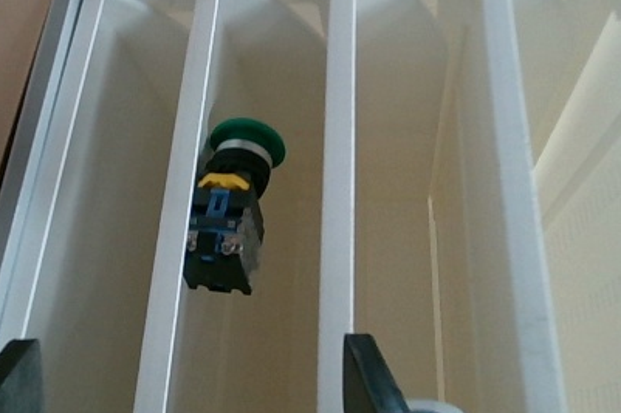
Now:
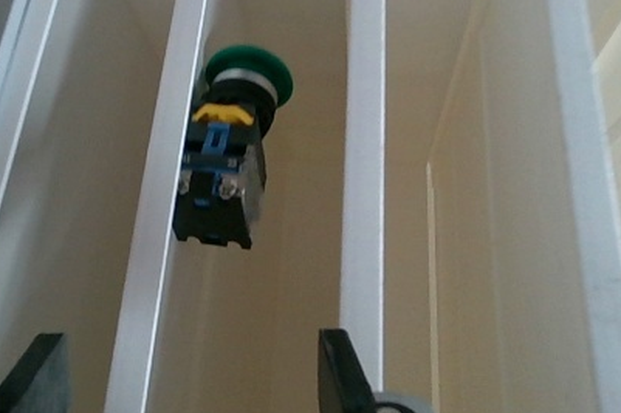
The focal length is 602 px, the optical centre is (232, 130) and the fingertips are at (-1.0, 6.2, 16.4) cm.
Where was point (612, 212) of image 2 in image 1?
[540, 262]
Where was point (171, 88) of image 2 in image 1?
[179, 159]
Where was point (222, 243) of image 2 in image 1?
[226, 290]
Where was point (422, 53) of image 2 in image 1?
[406, 106]
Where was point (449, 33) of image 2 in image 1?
[429, 89]
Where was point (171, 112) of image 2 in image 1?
[179, 181]
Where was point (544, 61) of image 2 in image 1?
[490, 130]
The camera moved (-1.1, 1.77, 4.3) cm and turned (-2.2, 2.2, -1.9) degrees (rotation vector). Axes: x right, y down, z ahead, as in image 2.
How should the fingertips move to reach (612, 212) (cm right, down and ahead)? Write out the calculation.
In image 1: (540, 262)
Lens distortion: small
Without the rotation = (540, 262) rotated by (2.2, -2.2, 1.9) degrees = (505, 245)
Parallax in x = 505 - 612 = -107 px
Pixels from centre = 505 - 232 = 273 px
Depth = (focal length * move right - pixels from centre * move ahead) / parallax = (602 * (-1.1) - 273 * 4.3) / (-107) = (-662.2 - 1173.9) / (-107) = -1836.1 / (-107) = 17.2 cm
Right of the camera = (x - centre x) * depth / focal length = (612 - 232) * 17.2 / 602 = 10.9 cm
Down from the camera = (y - centre y) * depth / focal length = (212 - 130) * 17.2 / 602 = 2.3 cm
From the fingertips = (right, down, depth) - fingertips = (10.9, 2.3, 17.2) - (-1.0, 6.2, 16.4) = (11.9, -3.9, 0.8) cm
Between the fingers? no
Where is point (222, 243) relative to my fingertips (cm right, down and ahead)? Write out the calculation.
In image 1: (226, 290)
Lens distortion: small
Without the rotation = (226, 290) rotated by (2.2, -2.2, 1.9) degrees = (198, 265)
Parallax in x = 198 - 222 = -24 px
Pixels from centre = 198 - 232 = -34 px
Depth = (focal length * move right - pixels from centre * move ahead) / parallax = (602 * (-1.1) - (-34) * 4.3) / (-24) = (-662.2 - (-146.2)) / (-24) = -516 / (-24) = 21.5 cm
Right of the camera = (x - centre x) * depth / focal length = (222 - 232) * 21.5 / 602 = -0.4 cm
Down from the camera = (y - centre y) * depth / focal length = (243 - 130) * 21.5 / 602 = 4.0 cm
From the fingertips = (right, down, depth) - fingertips = (-0.4, 4.0, 21.5) - (-1.0, 6.2, 16.4) = (0.6, -2.2, 5.1) cm
Between the fingers? no
